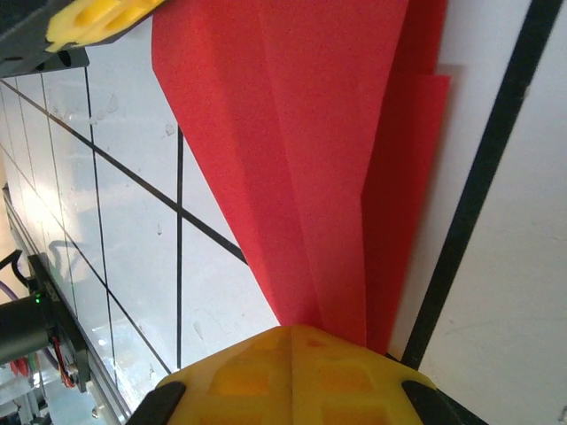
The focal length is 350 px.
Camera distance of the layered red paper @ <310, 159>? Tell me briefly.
Its depth is about 80 millimetres.

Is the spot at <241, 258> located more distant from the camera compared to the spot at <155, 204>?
no

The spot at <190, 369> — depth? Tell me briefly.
It's about 69 millimetres away.

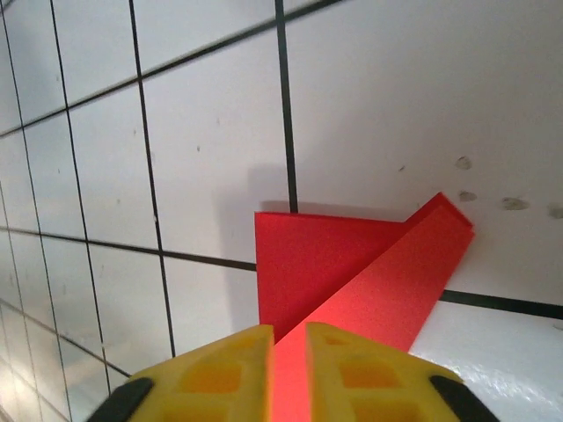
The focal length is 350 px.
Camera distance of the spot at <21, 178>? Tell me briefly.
Its depth is about 337 millimetres.

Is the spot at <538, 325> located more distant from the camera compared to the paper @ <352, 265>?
no

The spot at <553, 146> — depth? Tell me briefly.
It's about 88 millimetres away.

